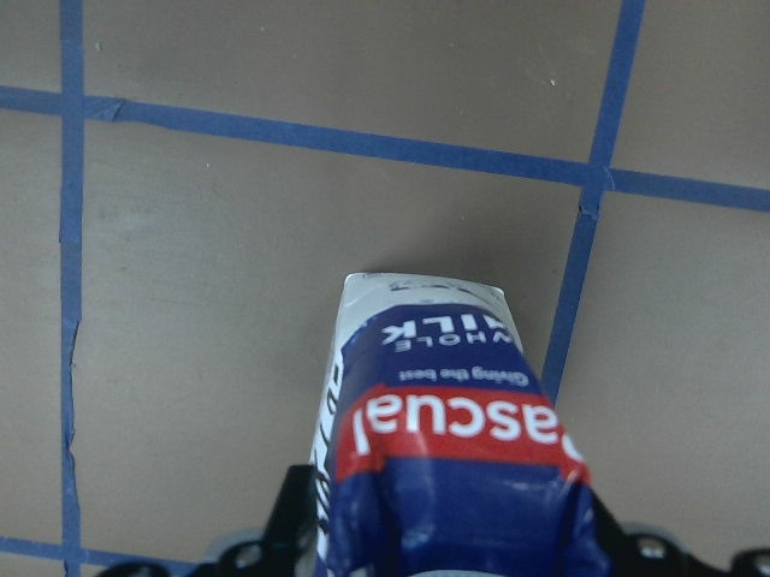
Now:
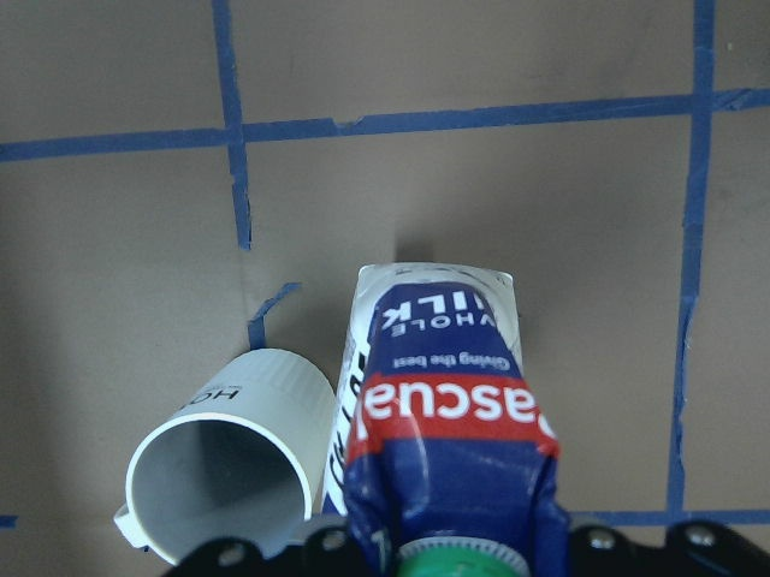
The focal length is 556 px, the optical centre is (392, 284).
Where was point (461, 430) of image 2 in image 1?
moved
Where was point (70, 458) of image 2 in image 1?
out of view
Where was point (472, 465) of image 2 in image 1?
moved
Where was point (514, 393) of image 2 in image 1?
moved
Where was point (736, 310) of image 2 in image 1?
[122, 344]
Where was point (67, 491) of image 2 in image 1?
out of view
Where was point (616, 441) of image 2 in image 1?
[4, 464]
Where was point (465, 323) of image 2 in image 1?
moved
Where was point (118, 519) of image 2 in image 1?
out of view
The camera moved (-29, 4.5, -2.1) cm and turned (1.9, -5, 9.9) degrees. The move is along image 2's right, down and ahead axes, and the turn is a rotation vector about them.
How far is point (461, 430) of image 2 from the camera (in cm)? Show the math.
Same point in image 1: it moved, so can't triangulate
Estimated depth ≈ 13.5 cm
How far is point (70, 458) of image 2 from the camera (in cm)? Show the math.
Same point in image 1: out of view, so can't triangulate
Estimated depth ≈ 35.4 cm
